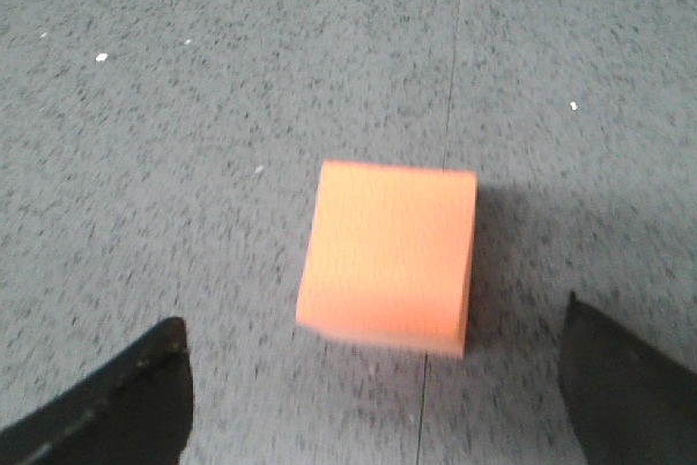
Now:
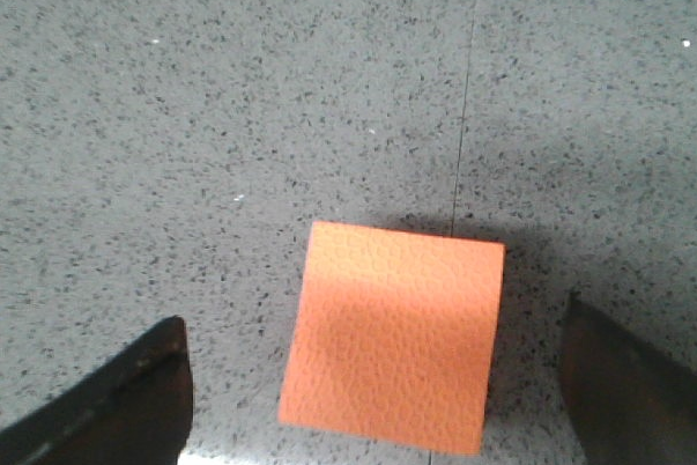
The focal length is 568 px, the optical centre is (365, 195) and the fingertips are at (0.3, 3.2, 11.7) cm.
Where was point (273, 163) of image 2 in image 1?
[288, 139]
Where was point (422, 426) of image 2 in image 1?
[411, 318]
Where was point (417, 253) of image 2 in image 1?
[407, 184]
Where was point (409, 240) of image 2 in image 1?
[401, 174]
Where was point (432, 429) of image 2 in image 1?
[420, 321]
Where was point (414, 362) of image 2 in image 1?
[404, 268]
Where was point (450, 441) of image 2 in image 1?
[434, 328]
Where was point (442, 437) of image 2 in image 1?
[427, 327]
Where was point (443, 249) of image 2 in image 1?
[427, 180]
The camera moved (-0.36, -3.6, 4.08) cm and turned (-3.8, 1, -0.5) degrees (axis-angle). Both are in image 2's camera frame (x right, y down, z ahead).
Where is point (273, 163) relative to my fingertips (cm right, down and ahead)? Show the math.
In image 1: (288, 139)
Lens distortion: small
With the camera's turn undone = (288, 139) rotated by (3.8, -1, 0.5) degrees = (278, 100)
Parallax in y = 100 - 163 = -63 px
Pixels from centre = 100 - 195 = -95 px
Depth = (focal length * move down - pixels from centre * move ahead) / parallax = (568 * (-3.6) - (-95) * 4.08) / (-63) = (-2044.8 - (-387.6)) / (-63) = -1657.2 / (-63) = 26.3 cm
Right of the camera = (x - centre x) * depth / focal length = (273 - 365) * 26.3 / 568 = -4.3 cm
Down from the camera = (y - centre y) * depth / focal length = (163 - 195) * 26.3 / 568 = -1.5 cm
Offset = (right, down, depth) - fingertips = (-4.3, -1.5, 26.3) - (0.3, 3.2, 11.7) = (-4.6, -4.7, 14.6) cm
Is that point where the fingertips would close? no
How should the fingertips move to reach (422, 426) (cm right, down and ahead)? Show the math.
In image 1: (411, 318)
Lens distortion: small
With the camera's turn undone = (411, 318) rotated by (3.8, -1, 0.5) degrees = (400, 279)
Parallax in y = 279 - 426 = -147 px
Pixels from centre = 279 - 195 = 84 px
Depth = (focal length * move down - pixels from centre * move ahead) / parallax = (568 * (-3.6) - 84 * 4.08) / (-147) = (-2044.8 - 342.72) / (-147) = -2387.52 / (-147) = 16.2 cm
Right of the camera = (x - centre x) * depth / focal length = (422 - 365) * 16.2 / 568 = 1.6 cm
Down from the camera = (y - centre y) * depth / focal length = (426 - 195) * 16.2 / 568 = 6.6 cm
Offset = (right, down, depth) - fingertips = (1.6, 6.6, 16.2) - (0.3, 3.2, 11.7) = (1.3, 3.4, 4.5) cm
Is that point where the fingertips would close? no
